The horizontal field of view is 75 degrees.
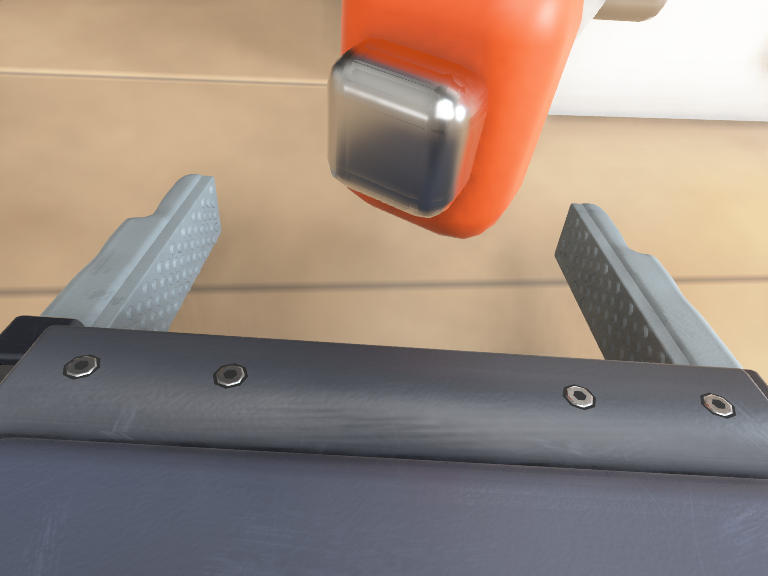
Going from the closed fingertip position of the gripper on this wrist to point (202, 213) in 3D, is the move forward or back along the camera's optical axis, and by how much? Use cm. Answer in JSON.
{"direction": "back", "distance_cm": 1.9}

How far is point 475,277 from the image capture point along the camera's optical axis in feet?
0.634

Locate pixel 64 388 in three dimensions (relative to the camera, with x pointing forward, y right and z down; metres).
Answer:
(0.067, -0.043, 0.013)

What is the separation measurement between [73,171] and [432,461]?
8.46 inches

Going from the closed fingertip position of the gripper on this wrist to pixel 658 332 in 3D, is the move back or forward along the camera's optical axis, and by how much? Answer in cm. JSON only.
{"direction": "back", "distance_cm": 5.4}

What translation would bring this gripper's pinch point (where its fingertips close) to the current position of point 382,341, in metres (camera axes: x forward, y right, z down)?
(0.007, -0.003, 0.041)

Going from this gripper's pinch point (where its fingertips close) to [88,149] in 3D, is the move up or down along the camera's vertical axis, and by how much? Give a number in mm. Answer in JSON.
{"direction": "up", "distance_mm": 39}

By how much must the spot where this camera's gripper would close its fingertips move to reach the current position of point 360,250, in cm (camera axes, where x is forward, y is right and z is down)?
(3.5, -1.2, 0.8)

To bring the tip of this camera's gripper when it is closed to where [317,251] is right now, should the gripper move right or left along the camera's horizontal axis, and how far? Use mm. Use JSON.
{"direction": "left", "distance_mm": 28}

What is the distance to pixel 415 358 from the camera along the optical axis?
7.7cm

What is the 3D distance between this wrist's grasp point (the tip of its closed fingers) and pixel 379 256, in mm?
36

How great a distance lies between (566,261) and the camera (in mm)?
158

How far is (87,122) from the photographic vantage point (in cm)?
23.7

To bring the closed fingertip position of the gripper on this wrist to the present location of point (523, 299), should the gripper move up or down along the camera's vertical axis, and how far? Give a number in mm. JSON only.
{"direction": "down", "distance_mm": 27}

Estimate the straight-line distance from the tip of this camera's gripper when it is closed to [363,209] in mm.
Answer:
54

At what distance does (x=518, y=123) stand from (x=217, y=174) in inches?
7.31

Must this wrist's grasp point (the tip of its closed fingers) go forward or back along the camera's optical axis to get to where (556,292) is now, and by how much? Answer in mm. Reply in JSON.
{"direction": "forward", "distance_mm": 30}

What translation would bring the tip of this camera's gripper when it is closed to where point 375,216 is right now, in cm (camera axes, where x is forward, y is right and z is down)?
(4.9, -0.6, -0.7)

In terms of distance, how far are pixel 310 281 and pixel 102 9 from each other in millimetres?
268

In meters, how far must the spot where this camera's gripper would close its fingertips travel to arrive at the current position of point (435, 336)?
0.044
